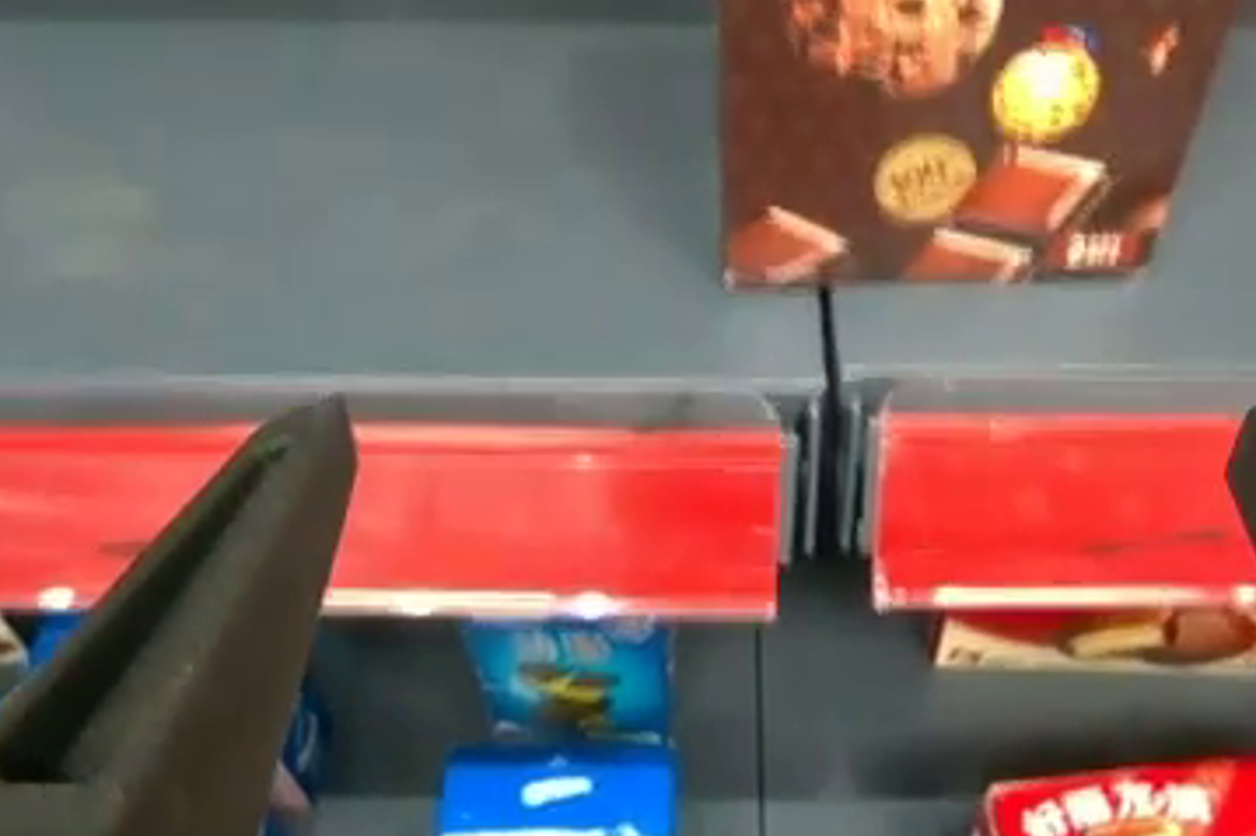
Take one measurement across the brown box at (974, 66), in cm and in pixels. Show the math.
Real size ≈ 9.1 cm
Edge pixels: (718, 66), (1215, 66)
Size in the image = 1215 - 718 = 497 px
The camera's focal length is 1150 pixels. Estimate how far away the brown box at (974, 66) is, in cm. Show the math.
Distance from the camera = focal length * real size / size in the image = 1150 * 9.1 / 497 = 21.1 cm
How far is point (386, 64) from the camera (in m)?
0.30
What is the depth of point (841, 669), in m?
0.64
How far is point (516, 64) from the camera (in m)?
0.30
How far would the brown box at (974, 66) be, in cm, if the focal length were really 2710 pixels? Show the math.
Distance from the camera = focal length * real size / size in the image = 2710 * 9.1 / 497 = 49.6 cm
